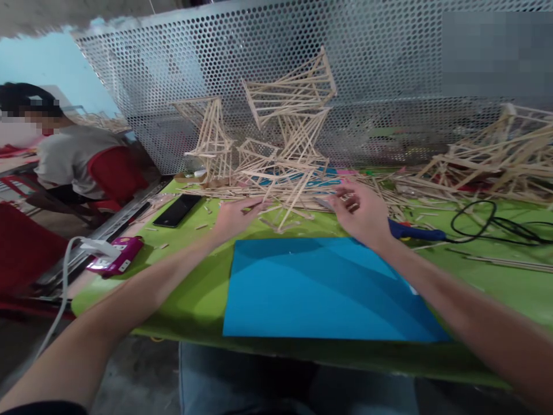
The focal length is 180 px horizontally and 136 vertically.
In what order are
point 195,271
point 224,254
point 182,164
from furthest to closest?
point 182,164 > point 224,254 > point 195,271

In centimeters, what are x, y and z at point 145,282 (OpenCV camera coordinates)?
(-19.9, 15.2, 24.8)

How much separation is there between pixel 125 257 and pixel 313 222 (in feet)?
1.383

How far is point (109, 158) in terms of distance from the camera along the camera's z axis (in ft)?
3.513

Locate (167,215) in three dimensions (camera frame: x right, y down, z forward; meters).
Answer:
(-0.564, 0.057, 0.864)

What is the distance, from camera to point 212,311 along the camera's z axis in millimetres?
273

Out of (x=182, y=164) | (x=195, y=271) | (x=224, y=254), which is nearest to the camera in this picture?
(x=195, y=271)

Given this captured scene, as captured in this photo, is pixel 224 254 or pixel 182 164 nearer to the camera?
pixel 224 254

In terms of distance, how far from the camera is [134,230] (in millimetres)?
426

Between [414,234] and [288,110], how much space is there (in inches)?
17.71

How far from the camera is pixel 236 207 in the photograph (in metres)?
0.328

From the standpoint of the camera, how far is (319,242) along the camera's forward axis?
1.328 ft

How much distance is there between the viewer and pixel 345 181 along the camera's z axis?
61.7 centimetres

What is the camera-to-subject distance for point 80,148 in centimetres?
89.1

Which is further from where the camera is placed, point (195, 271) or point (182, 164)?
point (182, 164)

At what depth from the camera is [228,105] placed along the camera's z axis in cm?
51.7

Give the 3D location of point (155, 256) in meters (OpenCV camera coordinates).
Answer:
(-0.264, 0.144, 0.361)

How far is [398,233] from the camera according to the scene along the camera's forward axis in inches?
16.04

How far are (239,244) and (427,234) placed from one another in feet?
1.238

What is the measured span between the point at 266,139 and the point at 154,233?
0.526 metres

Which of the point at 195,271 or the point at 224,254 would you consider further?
the point at 224,254

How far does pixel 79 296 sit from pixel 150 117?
2.111 feet

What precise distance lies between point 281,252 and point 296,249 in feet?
0.105
